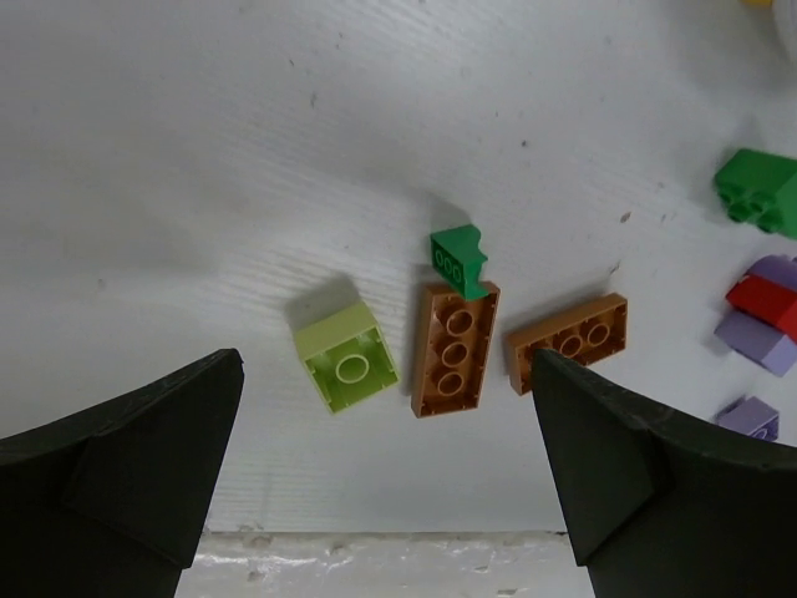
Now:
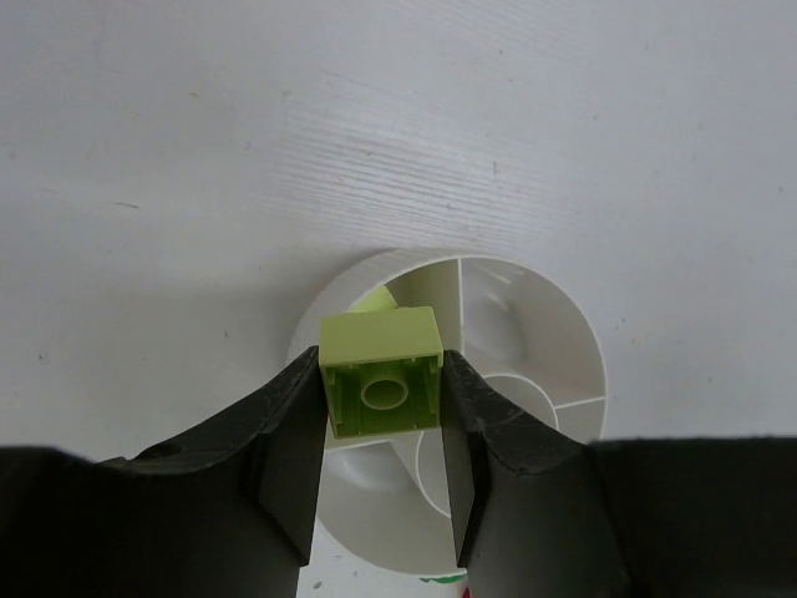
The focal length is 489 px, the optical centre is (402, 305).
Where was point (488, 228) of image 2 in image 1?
out of view
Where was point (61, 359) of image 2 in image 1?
out of view
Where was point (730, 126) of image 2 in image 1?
out of view
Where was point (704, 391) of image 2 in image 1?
out of view
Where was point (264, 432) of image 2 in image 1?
on the gripper
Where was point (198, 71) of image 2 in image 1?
out of view
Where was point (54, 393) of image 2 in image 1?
out of view
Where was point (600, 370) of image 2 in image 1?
out of view
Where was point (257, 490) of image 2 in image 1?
on the gripper
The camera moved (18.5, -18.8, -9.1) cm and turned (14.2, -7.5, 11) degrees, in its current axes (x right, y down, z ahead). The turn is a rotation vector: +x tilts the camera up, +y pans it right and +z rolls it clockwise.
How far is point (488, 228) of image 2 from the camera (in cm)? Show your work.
In image 1: out of view, so can't triangulate
Depth ~ 30.3 cm
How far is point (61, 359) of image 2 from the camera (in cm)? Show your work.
In image 1: out of view, so can't triangulate
Depth ~ 24.7 cm
